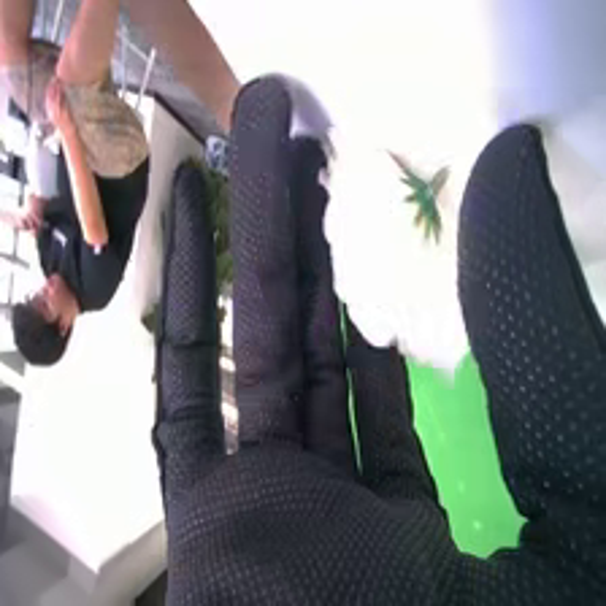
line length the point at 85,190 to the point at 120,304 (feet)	4
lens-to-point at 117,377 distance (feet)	9
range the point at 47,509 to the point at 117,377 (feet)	3
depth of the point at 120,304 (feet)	8
